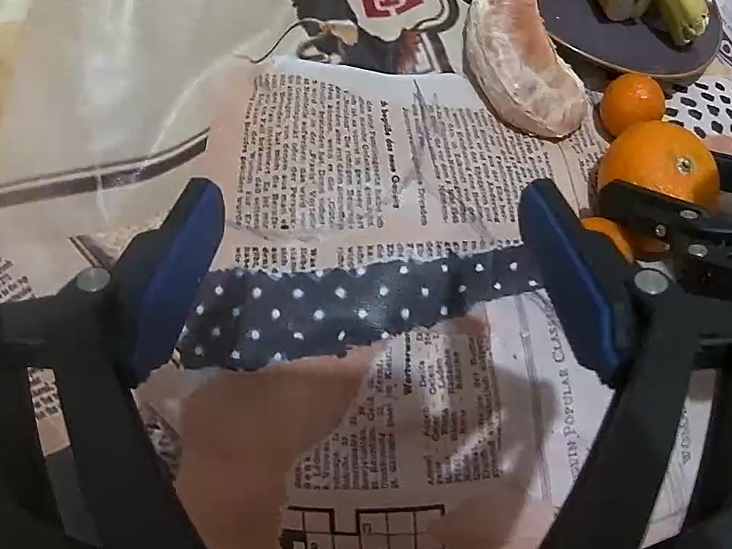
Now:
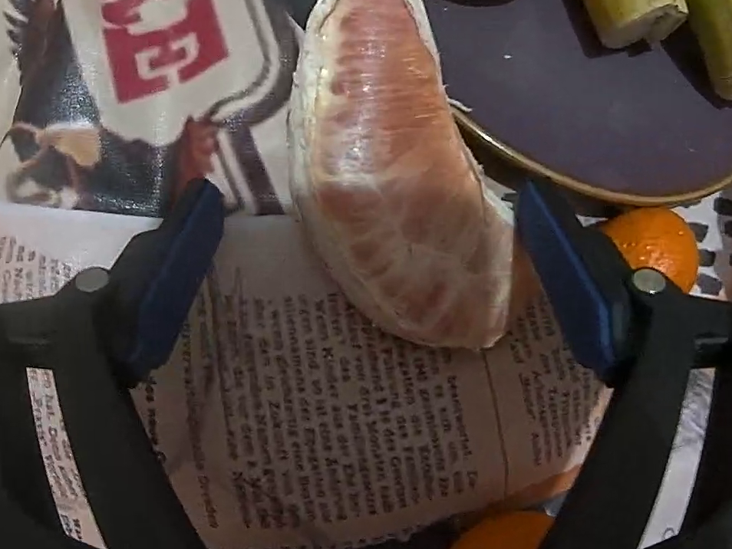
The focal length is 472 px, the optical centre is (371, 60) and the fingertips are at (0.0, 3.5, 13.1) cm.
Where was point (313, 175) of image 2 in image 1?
[480, 33]
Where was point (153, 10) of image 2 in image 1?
out of view
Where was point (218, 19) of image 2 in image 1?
out of view
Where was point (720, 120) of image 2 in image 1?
[678, 57]
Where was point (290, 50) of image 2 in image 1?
[453, 4]
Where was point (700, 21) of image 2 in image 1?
[660, 2]
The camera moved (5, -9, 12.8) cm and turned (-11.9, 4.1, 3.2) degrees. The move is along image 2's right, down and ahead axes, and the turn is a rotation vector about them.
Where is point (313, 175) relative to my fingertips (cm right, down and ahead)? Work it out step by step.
In image 1: (480, 33)
Lens distortion: small
Without the rotation = (480, 33) rotated by (11.9, -4.1, -3.2) degrees = (444, -72)
Parallax in y = -72 - 175 = -247 px
Pixels from centre = -72 - 60 = -132 px
Depth = (focal length * move down - pixels from centre * move ahead) / parallax = (472 * (-9) - (-132) * 12.8) / (-247) = (-4248 - (-1689.6)) / (-247) = -2558.4 / (-247) = 10.4 cm
Right of the camera = (x - centre x) * depth / focal length = (313 - 371) * 10.4 / 472 = -1.3 cm
Down from the camera = (y - centre y) * depth / focal length = (175 - 60) * 10.4 / 472 = 2.5 cm
From the fingertips = (right, down, depth) - fingertips = (-1.3, 2.5, 10.4) - (0.0, 3.5, 13.1) = (-1.3, -1.0, -2.7) cm
Between the fingers? maybe
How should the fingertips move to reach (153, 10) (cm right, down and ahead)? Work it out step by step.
In image 1: out of view, so can't triangulate
Depth ~ 13.9 cm
Right of the camera ~ -7.0 cm
Down from the camera ~ -1.6 cm
From the fingertips = (right, down, depth) - fingertips = (-7.0, -1.6, 13.9) - (0.0, 3.5, 13.1) = (-7.0, -5.1, 0.8) cm
Between the fingers? no
